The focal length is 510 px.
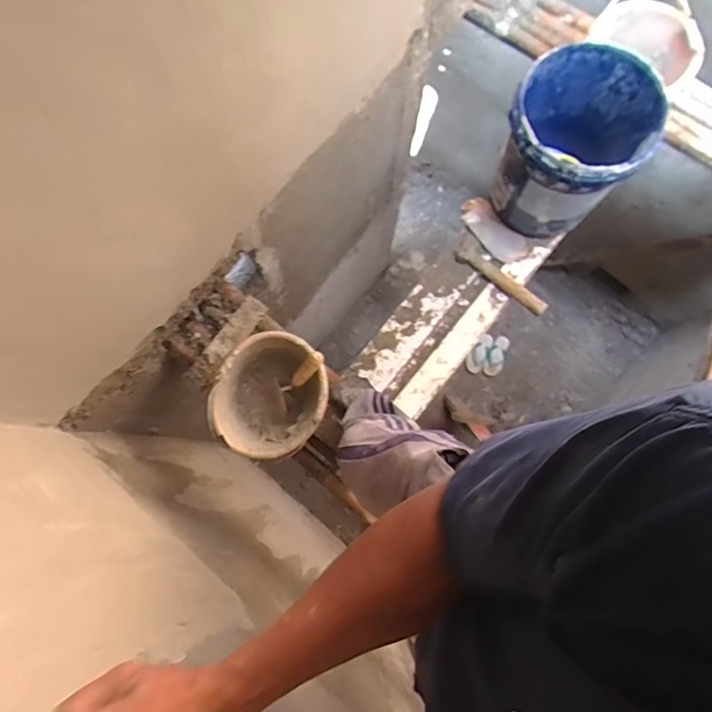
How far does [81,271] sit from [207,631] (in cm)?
63.8

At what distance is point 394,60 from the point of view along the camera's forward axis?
1188 millimetres

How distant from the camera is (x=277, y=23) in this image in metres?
0.80

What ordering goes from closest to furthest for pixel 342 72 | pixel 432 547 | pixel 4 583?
pixel 432 547
pixel 4 583
pixel 342 72

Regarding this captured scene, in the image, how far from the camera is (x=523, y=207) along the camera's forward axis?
1176 millimetres

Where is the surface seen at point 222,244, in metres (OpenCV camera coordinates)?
(-0.296, -0.248, 1.134)

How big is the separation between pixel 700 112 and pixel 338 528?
211.9cm

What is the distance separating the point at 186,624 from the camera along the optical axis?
83.1cm

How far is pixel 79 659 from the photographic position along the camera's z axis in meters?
0.62

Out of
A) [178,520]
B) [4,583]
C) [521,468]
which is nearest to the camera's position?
[521,468]

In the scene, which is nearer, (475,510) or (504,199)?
(475,510)

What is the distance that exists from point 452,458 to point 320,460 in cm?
66.8

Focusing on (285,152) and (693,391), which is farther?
(285,152)

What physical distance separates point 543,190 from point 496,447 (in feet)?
2.86

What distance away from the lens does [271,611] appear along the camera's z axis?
1171 millimetres

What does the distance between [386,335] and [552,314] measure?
64.34 inches

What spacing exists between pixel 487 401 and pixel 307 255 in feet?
4.51

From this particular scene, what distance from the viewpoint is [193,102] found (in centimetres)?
75.5

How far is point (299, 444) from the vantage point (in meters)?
1.10

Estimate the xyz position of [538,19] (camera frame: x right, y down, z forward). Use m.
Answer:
(0.482, -0.889, 1.351)

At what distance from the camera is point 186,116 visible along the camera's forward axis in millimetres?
762

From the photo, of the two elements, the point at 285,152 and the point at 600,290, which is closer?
the point at 285,152

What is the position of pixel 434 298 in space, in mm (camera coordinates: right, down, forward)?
(193, -143, 1264)
